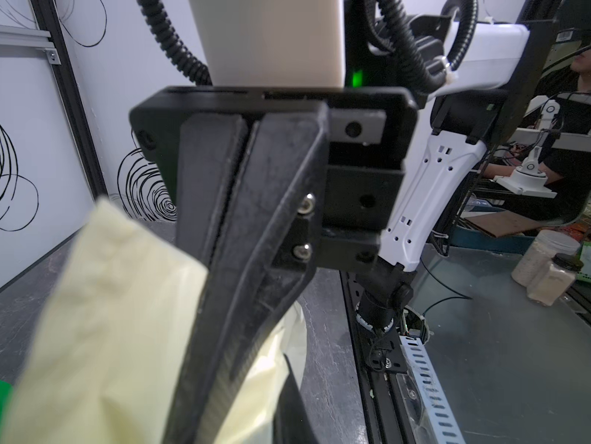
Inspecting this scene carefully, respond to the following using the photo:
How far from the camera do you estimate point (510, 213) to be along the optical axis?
836mm

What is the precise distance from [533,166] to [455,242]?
0.744 meters

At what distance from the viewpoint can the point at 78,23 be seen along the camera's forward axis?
0.537 m

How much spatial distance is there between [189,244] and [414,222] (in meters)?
0.380

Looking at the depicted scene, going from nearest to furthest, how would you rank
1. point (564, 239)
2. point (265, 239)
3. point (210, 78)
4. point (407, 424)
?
1. point (265, 239)
2. point (210, 78)
3. point (407, 424)
4. point (564, 239)

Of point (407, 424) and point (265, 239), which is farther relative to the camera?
point (407, 424)

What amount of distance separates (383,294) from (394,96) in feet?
1.241

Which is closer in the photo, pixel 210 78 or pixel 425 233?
pixel 210 78

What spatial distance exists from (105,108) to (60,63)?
4.69 inches

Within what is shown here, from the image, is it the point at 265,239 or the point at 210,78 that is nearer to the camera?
the point at 265,239

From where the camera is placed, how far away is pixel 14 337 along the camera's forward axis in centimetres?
37.7

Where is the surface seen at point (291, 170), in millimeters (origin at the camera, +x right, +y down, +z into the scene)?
(-1, -13, 68)

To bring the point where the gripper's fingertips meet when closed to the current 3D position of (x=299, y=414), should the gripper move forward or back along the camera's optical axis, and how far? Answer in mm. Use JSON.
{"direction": "back", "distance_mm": 30}

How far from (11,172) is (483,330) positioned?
1.045m

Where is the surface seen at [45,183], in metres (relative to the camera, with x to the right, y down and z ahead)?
(-0.627, -0.090, 0.561)

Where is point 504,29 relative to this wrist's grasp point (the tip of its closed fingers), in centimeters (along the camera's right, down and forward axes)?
(21.8, -23.4, 18.1)

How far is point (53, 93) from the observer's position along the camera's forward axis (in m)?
0.561

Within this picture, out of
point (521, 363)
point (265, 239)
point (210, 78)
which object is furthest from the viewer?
point (521, 363)

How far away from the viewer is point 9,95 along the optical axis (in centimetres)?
47.1

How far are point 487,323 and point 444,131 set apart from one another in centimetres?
40.9

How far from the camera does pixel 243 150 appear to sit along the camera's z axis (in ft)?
0.248

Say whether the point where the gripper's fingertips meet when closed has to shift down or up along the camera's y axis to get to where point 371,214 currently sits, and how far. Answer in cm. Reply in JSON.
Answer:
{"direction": "up", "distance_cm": 5.4}

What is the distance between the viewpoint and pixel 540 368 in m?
0.483

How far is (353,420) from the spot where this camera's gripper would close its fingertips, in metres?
0.357

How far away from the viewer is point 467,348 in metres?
0.494

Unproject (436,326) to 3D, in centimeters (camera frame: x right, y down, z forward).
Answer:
(27.7, 19.6, 52.4)

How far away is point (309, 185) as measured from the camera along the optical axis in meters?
0.072
